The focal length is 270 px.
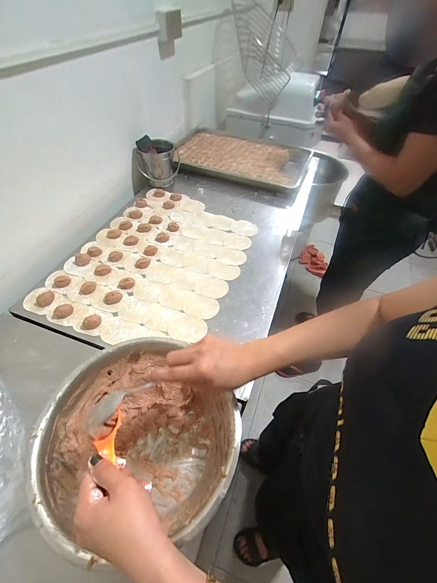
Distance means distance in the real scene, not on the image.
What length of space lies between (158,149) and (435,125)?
2.878 ft

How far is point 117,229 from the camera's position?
850 millimetres

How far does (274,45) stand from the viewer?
1.799 meters

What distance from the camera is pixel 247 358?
36.1 centimetres

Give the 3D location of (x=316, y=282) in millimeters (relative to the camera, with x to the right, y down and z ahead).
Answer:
(672, -64, 1849)

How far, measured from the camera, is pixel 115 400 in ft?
1.055

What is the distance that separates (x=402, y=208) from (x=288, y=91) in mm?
822

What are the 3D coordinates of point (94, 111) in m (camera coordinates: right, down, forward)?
(-0.425, -0.618, 0.931)

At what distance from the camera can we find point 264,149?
1.242m

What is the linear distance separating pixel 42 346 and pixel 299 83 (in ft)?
4.733

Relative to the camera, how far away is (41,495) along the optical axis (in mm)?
343

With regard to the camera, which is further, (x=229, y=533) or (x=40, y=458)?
(x=229, y=533)

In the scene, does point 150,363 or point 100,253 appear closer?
point 150,363

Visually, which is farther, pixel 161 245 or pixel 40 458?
pixel 161 245

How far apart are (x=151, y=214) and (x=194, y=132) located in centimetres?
67.2

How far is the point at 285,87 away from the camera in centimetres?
123.6

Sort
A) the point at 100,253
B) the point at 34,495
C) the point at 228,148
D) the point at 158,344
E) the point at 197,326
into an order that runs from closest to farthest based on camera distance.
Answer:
the point at 34,495 < the point at 158,344 < the point at 197,326 < the point at 100,253 < the point at 228,148

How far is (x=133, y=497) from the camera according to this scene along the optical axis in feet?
0.823

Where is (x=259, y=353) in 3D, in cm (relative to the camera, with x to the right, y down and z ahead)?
(5.6, 8.4, 36.5)

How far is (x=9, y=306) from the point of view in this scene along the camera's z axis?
66.2cm

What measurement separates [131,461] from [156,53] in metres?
1.303

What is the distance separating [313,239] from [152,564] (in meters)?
2.053

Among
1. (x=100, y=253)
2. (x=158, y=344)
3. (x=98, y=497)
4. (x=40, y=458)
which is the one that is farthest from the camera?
(x=100, y=253)
